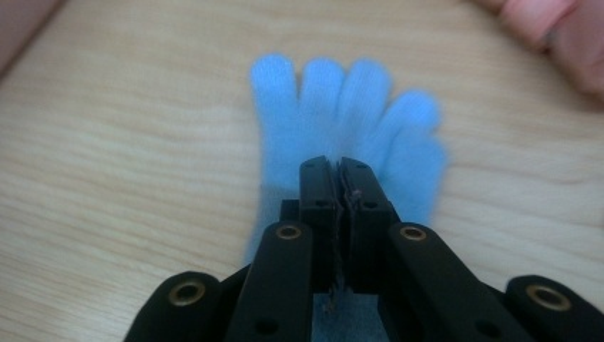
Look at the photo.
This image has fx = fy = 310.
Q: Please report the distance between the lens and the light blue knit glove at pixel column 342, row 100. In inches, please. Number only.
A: 5.0
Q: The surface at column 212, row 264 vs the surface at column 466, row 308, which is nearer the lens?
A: surface at column 466, row 308
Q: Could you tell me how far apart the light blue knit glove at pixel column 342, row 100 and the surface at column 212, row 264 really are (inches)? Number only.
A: 3.3
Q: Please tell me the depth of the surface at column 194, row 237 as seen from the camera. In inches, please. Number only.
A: 4.9
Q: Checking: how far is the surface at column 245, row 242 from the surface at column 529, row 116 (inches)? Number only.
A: 5.0
